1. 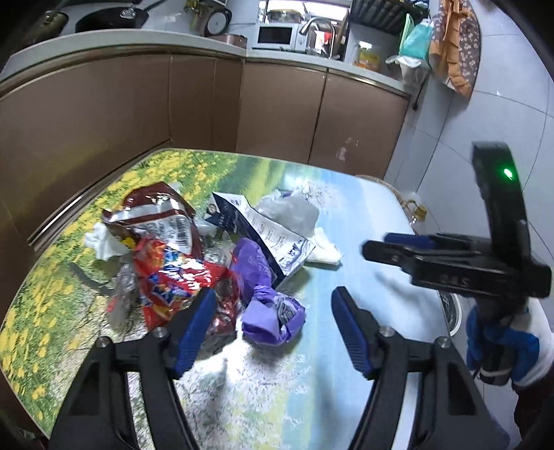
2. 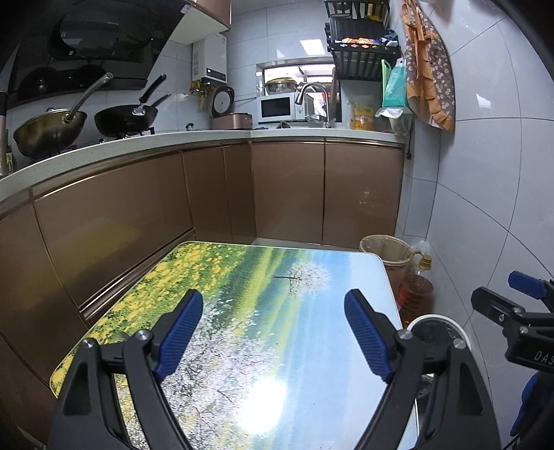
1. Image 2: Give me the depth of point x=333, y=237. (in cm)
128.4 cm
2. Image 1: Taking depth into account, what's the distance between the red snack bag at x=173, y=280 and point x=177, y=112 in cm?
69.5 cm
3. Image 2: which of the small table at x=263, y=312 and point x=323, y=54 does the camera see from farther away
point x=323, y=54
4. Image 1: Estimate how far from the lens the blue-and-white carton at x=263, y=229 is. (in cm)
21.7 cm
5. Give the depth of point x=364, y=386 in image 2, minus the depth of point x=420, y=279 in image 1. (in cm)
10.0 cm
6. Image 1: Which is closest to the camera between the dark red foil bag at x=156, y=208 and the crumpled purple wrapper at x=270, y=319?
the crumpled purple wrapper
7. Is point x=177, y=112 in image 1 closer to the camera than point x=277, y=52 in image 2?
yes
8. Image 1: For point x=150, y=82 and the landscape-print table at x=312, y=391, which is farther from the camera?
point x=150, y=82
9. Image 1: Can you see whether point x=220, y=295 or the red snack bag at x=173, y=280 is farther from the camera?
point x=220, y=295
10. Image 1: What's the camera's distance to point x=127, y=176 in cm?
35.1 cm
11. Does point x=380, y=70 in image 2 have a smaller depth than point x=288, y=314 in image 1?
no
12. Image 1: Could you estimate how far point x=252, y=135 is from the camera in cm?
113.3 cm
